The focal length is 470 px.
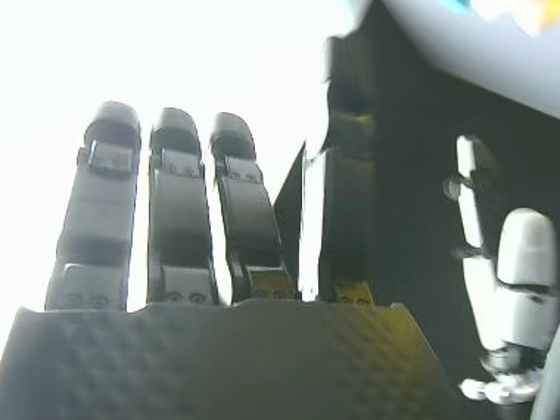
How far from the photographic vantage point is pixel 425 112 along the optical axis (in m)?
0.80

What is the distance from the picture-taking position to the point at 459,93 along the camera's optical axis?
76.9 cm

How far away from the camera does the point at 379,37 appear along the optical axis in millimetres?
715

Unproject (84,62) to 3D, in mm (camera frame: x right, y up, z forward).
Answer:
(-170, 128, 452)

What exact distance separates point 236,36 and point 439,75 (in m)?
0.40

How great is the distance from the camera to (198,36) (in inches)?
20.03

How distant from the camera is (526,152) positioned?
28.42 inches

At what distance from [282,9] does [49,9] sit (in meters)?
0.24

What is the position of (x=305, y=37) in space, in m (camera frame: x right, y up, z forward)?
(0.034, 0.209, 0.597)

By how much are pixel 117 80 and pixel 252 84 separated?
15.8 centimetres

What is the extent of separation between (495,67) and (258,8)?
33.7cm

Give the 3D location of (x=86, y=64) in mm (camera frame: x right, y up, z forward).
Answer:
(-169, 127, 453)

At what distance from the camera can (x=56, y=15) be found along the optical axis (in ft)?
1.41

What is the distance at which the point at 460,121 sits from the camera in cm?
77.0

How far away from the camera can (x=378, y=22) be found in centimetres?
69.6

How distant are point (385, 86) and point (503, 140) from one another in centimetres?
21.3

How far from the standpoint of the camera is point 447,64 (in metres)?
0.74

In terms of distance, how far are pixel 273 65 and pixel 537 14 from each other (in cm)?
31.6
